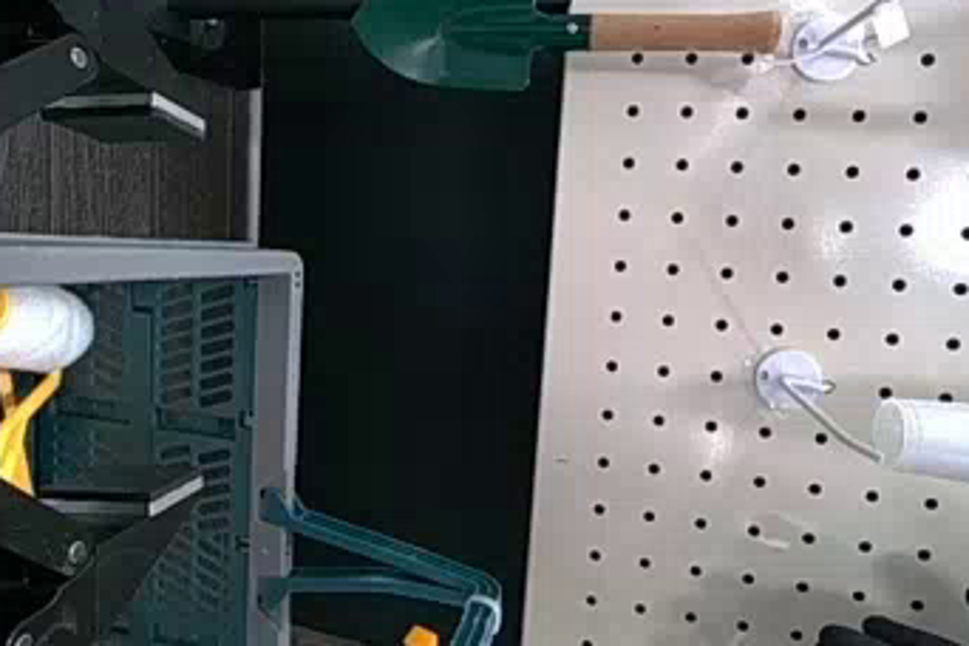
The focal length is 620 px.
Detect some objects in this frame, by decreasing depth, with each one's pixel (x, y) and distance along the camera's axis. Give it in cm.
white adhesive hook: [786, 378]; 32.5 cm
yellow tool handle: [757, 32]; 29.4 cm

